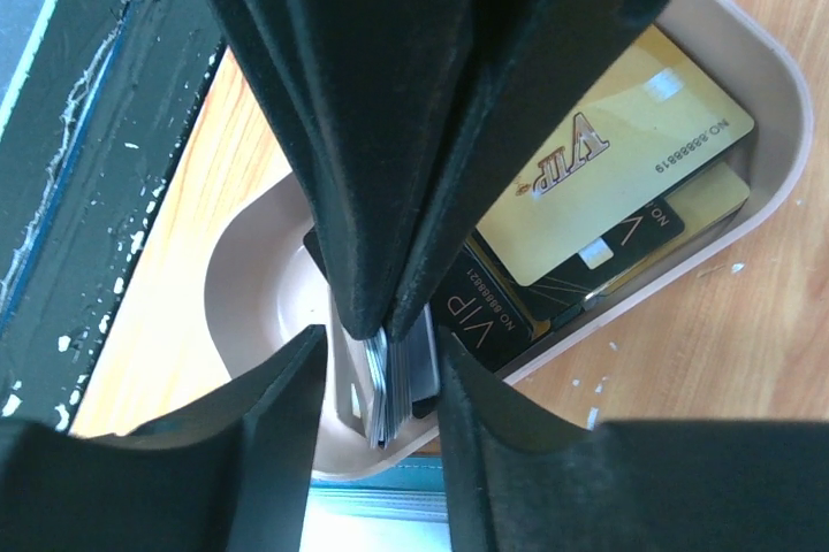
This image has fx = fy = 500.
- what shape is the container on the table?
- It's an oblong with rounded corners.
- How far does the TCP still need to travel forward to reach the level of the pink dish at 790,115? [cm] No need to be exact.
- Approximately 4 cm.
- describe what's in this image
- Dark gripper fingers are pinching a stack of thin cards over a pale pinkish container on a wood-grain surface, with gold and black VIP cards lying in the container.
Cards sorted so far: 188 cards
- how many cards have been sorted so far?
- 188 cards have been sorted so far.
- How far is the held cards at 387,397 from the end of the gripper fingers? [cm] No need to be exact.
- Approximately 3 cm.
